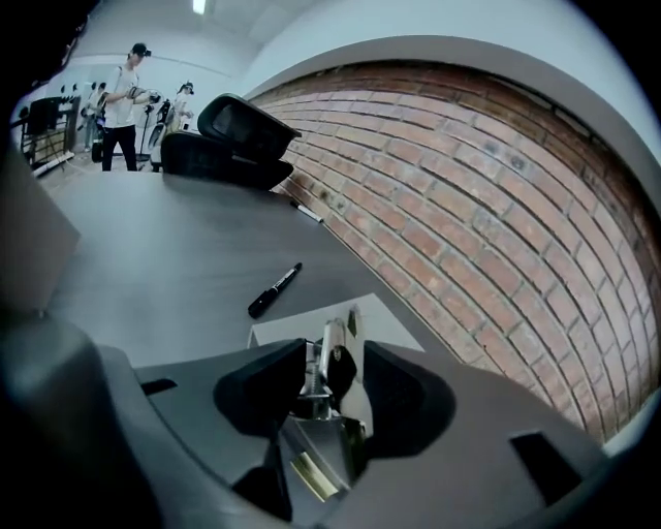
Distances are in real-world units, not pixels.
the spot at <394, 263> to the spot at <215, 299> dist: 15 inches
the spot at <215, 266> z distance from camera: 8 inches
distance from camera to the spot at <278, 213>: 18 inches
farther target (the spot at <394, 263>, the spot at <427, 348>): the spot at <394, 263>
the spot at <460, 240> distance from lens: 11 inches
camera depth of the spot at <414, 230>: 14 inches
the spot at <215, 299> distance from viewpoint: 7 inches
